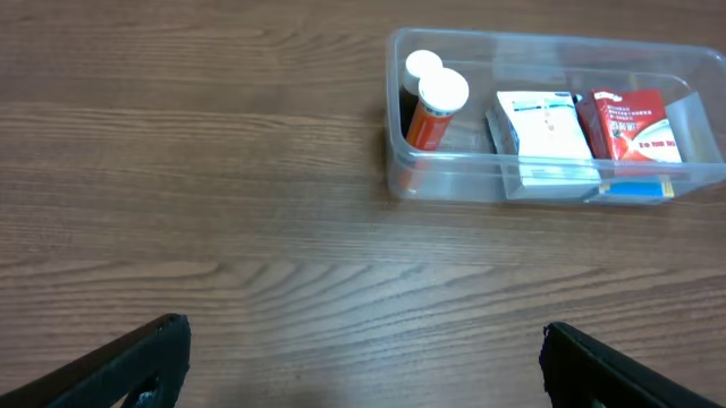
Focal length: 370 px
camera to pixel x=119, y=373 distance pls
6.9 centimeters

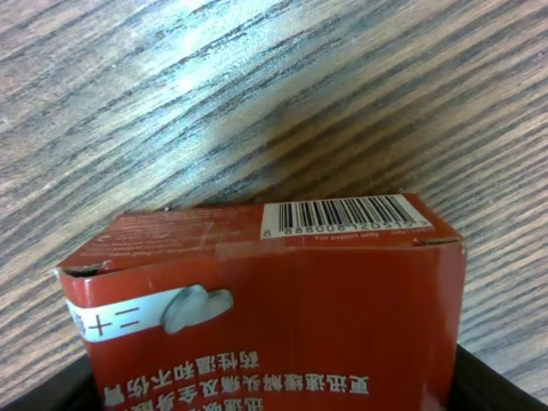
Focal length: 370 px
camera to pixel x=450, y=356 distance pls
6.4 centimeters

